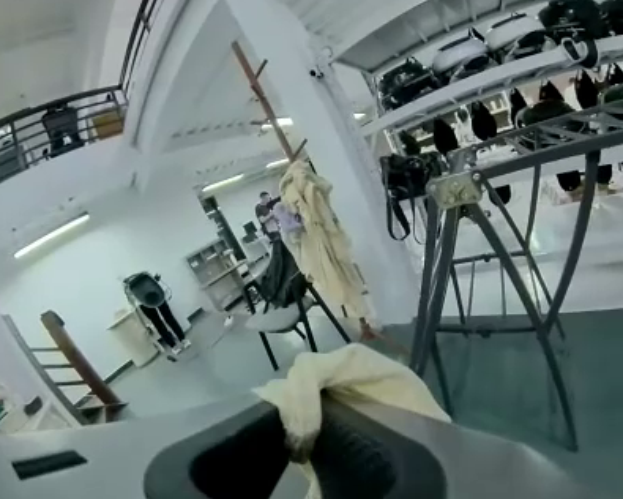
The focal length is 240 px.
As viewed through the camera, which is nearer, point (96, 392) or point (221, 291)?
point (96, 392)

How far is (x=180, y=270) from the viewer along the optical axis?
380.8 centimetres

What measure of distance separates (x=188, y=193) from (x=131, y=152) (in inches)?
65.19

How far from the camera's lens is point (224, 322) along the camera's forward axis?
291.9 centimetres

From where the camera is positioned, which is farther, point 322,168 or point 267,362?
point 267,362

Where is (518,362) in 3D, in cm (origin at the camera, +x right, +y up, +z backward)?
(91.6, -47.1, -78.3)

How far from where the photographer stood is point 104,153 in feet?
7.605

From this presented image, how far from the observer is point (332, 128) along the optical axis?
3.721ft

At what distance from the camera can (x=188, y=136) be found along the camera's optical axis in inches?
122.67

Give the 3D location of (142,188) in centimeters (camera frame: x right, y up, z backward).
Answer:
(-275.2, 105.3, -340.1)

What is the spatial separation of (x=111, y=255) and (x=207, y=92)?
2.738 metres

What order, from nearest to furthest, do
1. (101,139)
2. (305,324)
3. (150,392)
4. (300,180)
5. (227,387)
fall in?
(300,180)
(305,324)
(227,387)
(150,392)
(101,139)

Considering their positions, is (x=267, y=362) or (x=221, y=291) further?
(x=221, y=291)

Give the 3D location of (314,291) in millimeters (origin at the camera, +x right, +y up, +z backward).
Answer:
(18, -238, -1339)

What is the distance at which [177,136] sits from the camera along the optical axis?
298.4cm

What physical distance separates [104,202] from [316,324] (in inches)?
149.00

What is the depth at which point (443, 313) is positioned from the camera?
4.405ft

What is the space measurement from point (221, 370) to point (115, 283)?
255.9cm

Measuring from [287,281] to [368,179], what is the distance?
73.5 centimetres

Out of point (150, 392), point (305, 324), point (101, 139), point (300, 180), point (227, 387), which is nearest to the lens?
point (300, 180)

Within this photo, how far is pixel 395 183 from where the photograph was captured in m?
1.161

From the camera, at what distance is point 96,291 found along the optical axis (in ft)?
9.080

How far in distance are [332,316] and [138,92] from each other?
108.98 inches
